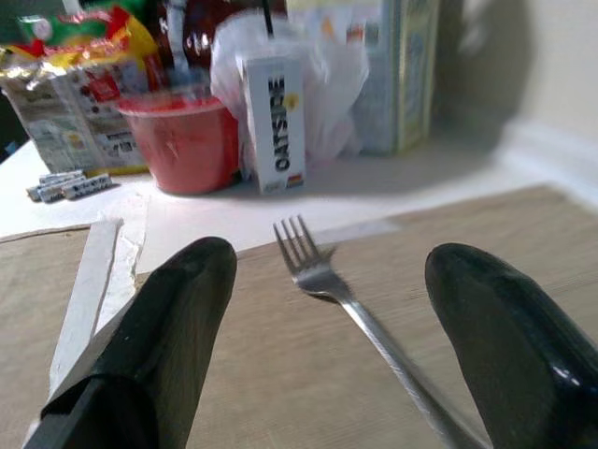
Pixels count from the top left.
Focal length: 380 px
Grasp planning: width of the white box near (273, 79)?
The width of the white box near (273, 79) is 47 millimetres.

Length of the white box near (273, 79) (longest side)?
At its longest, the white box near (273, 79) measures roughly 115 millimetres.

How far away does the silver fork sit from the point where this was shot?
The silver fork sits 240 millimetres from the camera.

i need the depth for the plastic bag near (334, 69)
The plastic bag near (334, 69) has a depth from the camera of 312 millimetres.

